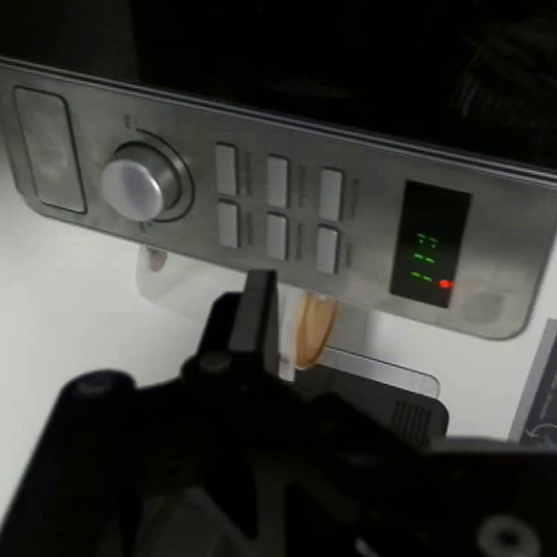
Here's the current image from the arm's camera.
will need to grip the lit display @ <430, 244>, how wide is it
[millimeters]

23 mm

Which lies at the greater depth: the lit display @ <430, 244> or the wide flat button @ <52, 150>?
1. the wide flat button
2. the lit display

1.

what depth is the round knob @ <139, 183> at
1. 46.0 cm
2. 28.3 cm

2.

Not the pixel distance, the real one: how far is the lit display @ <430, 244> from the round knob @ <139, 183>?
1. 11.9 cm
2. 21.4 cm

1.

